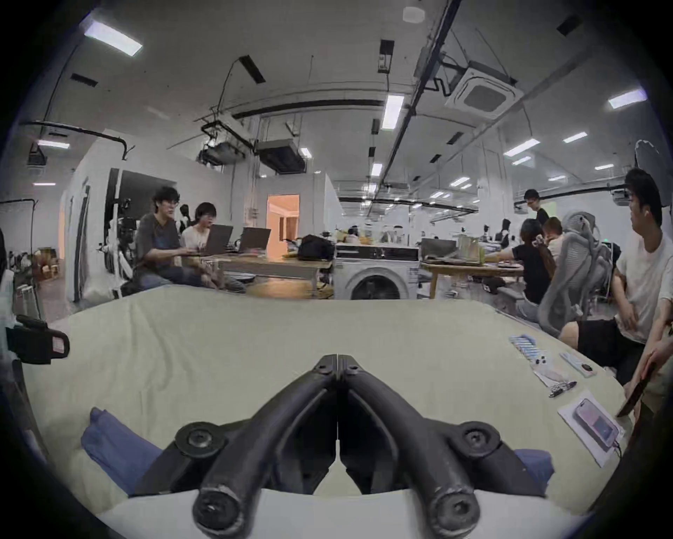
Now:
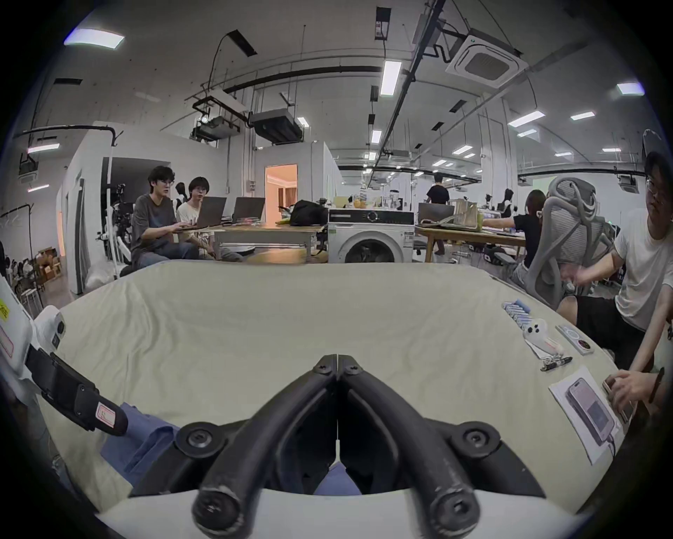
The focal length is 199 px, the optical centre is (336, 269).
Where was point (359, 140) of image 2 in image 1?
[360, 172]
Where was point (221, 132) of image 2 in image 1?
[227, 157]
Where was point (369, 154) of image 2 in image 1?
[369, 187]
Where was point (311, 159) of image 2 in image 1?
[312, 190]
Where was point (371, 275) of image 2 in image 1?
[381, 313]
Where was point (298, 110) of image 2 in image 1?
[302, 140]
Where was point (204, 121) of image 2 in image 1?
[211, 145]
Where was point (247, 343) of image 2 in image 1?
[271, 385]
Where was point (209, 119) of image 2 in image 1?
[215, 143]
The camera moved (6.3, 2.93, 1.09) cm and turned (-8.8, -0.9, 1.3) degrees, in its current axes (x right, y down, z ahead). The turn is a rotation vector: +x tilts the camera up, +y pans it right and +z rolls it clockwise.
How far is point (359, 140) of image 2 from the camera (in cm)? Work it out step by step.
Same point in image 1: (360, 172)
Lens distortion: too large to triangulate
Estimated depth ~ 686.7 cm
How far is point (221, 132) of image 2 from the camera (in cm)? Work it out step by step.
Same point in image 1: (227, 157)
Lens distortion: too large to triangulate
Estimated depth ~ 423.8 cm
